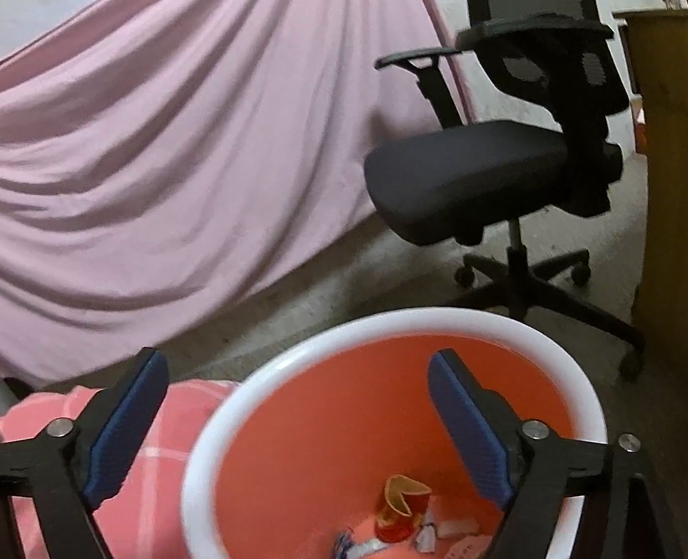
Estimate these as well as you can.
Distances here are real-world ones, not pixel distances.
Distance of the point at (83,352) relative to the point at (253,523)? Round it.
About 0.94 m.
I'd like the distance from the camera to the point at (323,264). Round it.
About 1.15 m.
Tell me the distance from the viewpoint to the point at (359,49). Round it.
About 0.87 m.
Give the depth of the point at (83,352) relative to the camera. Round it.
About 0.88 m.
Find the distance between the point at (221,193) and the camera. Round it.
About 0.92 m.
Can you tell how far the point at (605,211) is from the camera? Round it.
About 0.43 m.
